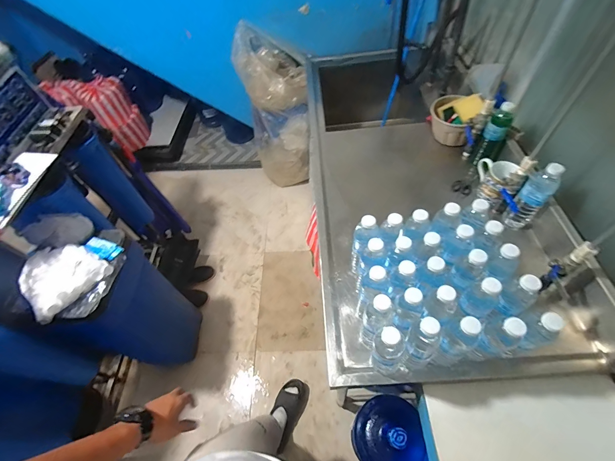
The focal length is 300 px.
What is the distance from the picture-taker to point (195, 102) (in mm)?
2422

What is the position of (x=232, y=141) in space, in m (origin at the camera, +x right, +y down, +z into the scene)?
(-0.584, -0.697, 2.330)

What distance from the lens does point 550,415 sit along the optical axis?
62.4 centimetres

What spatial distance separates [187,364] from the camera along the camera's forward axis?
1553 mm

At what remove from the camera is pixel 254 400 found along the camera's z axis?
1392 millimetres

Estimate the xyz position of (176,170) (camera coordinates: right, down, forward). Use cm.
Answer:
(-98.1, -44.5, 222.9)

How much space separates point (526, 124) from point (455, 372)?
826 mm

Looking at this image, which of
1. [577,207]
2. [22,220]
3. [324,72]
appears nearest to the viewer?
[577,207]

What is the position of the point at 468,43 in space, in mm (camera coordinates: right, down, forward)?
(702, -816, 1303)

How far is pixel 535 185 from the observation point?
744 mm

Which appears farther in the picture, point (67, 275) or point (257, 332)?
point (257, 332)

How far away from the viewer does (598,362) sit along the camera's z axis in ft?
2.089

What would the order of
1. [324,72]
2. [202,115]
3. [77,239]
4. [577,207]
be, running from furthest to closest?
[202,115] > [324,72] > [77,239] > [577,207]

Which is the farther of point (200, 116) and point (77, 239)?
point (200, 116)

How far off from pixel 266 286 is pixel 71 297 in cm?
95.0

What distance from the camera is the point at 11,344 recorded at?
0.907 metres

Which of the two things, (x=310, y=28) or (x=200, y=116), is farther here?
(x=200, y=116)

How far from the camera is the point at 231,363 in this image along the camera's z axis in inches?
59.15

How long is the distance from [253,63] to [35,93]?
873 mm

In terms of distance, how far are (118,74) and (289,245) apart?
65.17 inches

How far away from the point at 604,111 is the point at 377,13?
43.70 inches

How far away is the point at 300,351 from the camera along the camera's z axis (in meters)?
1.480

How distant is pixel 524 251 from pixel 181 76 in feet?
6.648
